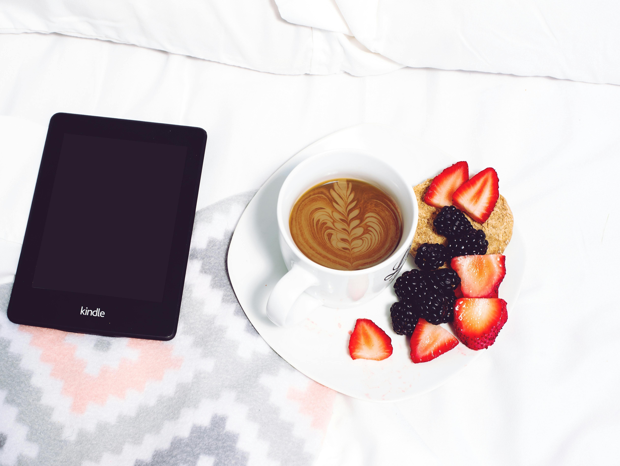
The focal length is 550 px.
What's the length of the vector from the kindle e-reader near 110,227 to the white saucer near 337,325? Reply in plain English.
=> The direct distance between the kindle e-reader near 110,227 and the white saucer near 337,325 works out to 17.9 cm.
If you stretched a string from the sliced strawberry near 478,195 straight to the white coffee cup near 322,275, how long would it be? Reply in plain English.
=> The vector from the sliced strawberry near 478,195 to the white coffee cup near 322,275 has a length of 14.3 cm.
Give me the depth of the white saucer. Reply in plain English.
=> The distance from the camera to the white saucer is 38.8 cm.
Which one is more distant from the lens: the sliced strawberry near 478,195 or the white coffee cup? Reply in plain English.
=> Comparing the white coffee cup and the sliced strawberry near 478,195, the more distant object is the sliced strawberry.
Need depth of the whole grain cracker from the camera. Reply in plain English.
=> The distance between the lens and the whole grain cracker is 40.0 cm.
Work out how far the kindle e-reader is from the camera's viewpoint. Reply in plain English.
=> The depth of the kindle e-reader is 40.2 cm.
